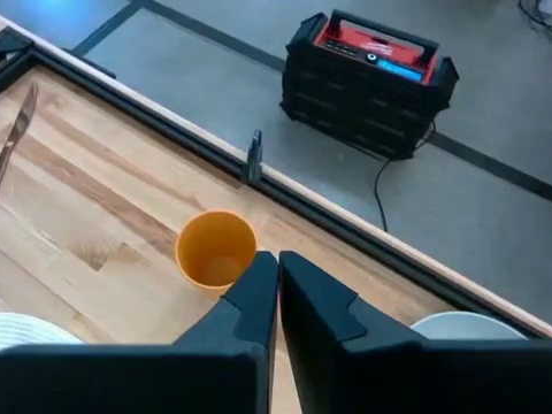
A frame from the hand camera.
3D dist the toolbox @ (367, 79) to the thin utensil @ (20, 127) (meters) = 0.999
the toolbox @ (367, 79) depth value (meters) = 1.190
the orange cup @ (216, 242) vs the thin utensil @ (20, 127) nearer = orange cup
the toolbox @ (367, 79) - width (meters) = 0.521
